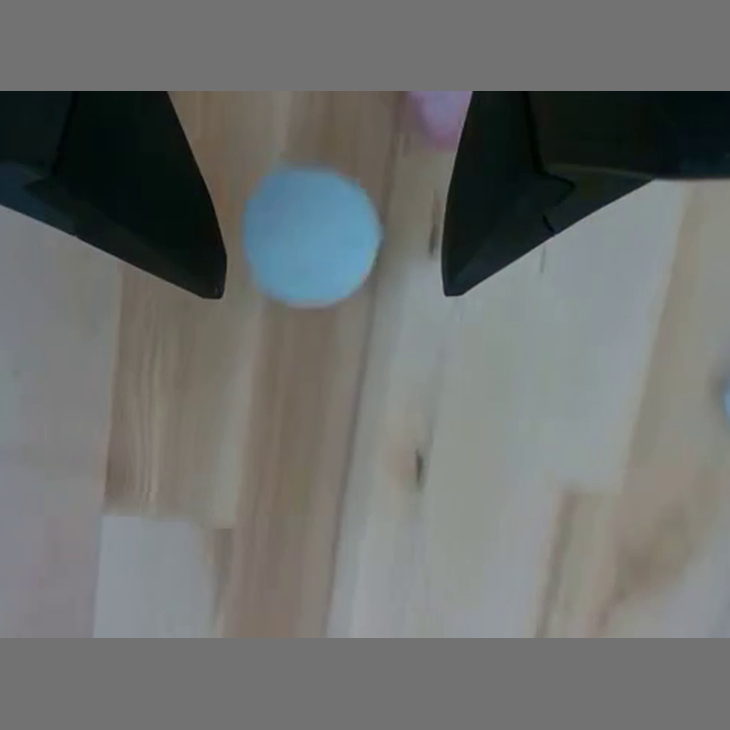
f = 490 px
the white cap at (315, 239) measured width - 2.6 cm
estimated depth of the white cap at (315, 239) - 9.4 cm
